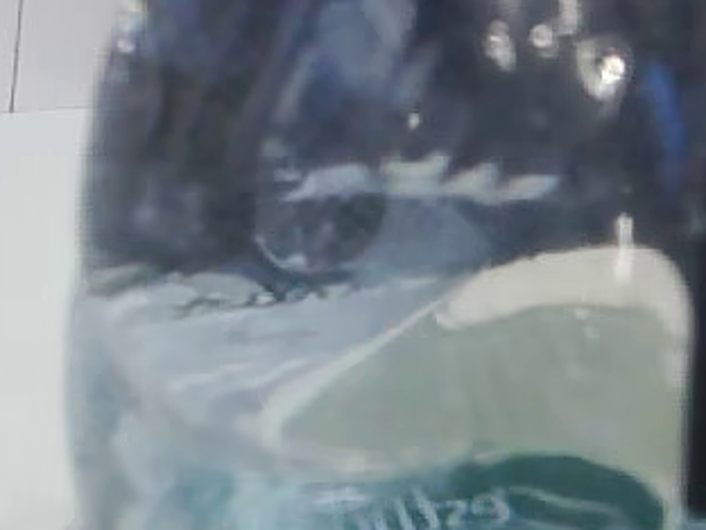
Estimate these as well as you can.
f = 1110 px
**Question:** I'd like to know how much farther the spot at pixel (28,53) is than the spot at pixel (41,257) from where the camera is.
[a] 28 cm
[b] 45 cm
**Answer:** a

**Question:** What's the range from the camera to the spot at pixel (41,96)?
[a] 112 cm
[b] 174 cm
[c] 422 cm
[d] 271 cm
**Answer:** a

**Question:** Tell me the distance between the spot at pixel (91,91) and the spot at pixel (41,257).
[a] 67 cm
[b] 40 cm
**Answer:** b

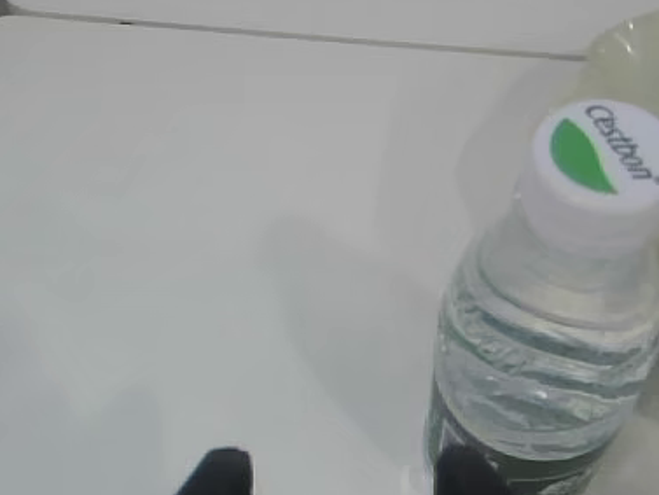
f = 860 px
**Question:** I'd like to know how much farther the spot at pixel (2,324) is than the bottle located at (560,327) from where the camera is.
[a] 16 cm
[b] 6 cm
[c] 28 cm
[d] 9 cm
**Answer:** a

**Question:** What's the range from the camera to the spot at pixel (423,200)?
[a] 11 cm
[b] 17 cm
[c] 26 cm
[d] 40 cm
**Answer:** d

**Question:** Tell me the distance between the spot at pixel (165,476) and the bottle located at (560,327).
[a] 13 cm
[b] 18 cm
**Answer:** b

